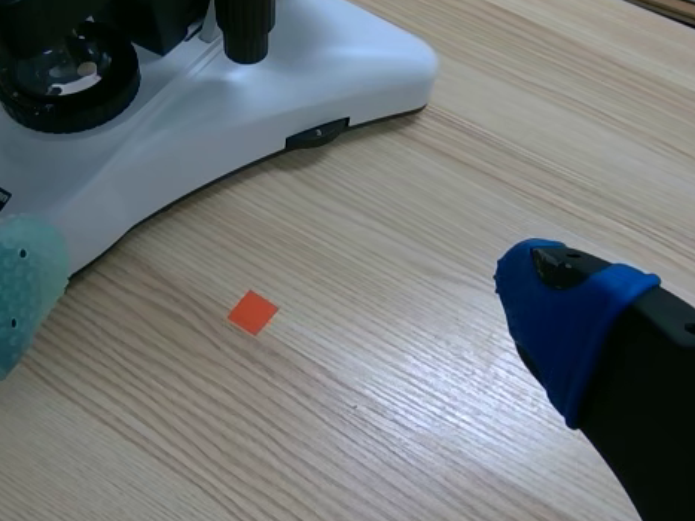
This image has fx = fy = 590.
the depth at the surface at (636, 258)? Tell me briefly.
The surface at (636, 258) sits about 346 millimeters away.
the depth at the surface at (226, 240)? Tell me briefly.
The surface at (226, 240) sits about 318 millimeters away.
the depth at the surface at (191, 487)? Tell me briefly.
The surface at (191, 487) sits about 257 millimeters away.
